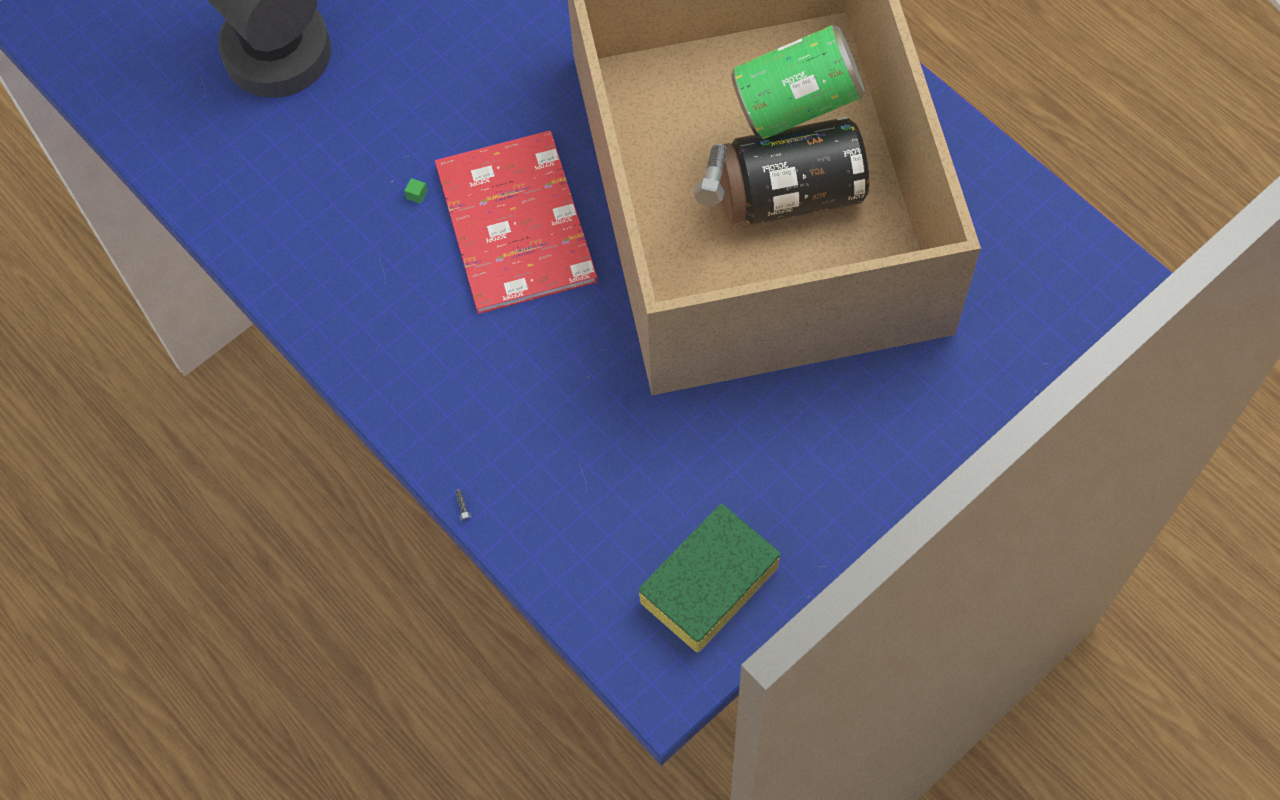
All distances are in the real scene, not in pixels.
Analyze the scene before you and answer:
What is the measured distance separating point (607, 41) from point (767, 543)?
574 mm

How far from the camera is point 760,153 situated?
67.23 inches

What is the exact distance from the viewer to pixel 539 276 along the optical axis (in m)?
1.747

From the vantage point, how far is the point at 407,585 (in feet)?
8.422

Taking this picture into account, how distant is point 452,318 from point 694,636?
1.349 ft

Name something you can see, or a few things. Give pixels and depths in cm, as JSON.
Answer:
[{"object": "bolt", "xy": [712, 178], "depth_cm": 167.6}]

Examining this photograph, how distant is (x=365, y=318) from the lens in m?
1.746

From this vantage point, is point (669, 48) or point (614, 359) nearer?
point (614, 359)

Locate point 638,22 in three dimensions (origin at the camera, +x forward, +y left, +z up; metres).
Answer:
(1.820, 0.002, 0.386)

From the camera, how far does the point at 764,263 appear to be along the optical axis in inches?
69.11

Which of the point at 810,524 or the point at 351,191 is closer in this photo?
the point at 810,524

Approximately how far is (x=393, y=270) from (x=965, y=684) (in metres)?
0.705

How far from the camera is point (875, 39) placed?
1.766m

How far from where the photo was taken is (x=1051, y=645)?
86.19 inches

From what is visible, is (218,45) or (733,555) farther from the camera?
(218,45)

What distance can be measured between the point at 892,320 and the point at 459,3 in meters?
0.603

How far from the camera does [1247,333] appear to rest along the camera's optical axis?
1.414 meters

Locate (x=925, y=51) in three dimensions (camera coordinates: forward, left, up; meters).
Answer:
(2.926, -0.470, 0.573)
